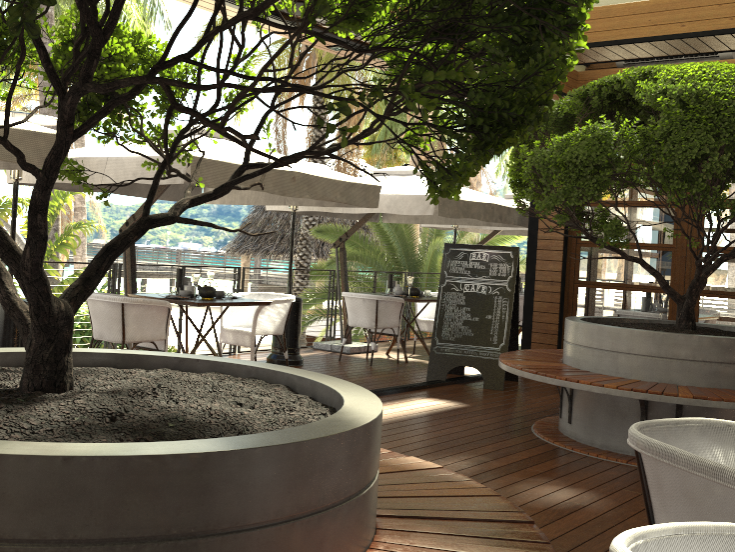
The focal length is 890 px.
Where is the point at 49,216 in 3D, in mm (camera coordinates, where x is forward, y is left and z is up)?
(13618, 4984, 930)

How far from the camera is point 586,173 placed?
5.53 metres

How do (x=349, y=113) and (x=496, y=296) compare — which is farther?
(x=496, y=296)

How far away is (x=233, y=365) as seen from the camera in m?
3.05

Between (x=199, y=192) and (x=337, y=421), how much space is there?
7.70 metres

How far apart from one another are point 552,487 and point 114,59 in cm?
333

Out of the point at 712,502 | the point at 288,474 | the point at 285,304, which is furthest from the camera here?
the point at 285,304

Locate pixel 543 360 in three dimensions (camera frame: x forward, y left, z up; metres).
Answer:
(6.74, -1.32, -0.63)

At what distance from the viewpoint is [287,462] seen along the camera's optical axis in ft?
6.17

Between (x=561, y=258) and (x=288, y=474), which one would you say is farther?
(x=561, y=258)

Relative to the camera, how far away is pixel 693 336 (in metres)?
5.82

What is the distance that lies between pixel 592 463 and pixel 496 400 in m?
2.27

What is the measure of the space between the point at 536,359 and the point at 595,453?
98 centimetres

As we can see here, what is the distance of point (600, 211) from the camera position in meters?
7.38

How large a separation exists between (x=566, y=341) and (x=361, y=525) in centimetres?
471

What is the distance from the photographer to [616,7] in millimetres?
6914

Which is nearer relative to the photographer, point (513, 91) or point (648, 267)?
point (513, 91)

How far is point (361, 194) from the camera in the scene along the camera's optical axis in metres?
7.94

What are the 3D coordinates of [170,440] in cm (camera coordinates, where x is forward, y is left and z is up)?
(196, 44, -37)

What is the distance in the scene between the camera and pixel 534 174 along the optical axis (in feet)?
22.5

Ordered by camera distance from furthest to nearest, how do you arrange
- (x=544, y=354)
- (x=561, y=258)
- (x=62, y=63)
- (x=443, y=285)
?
(x=561, y=258) → (x=443, y=285) → (x=544, y=354) → (x=62, y=63)

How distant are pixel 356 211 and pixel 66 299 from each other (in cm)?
730

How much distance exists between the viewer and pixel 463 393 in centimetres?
829
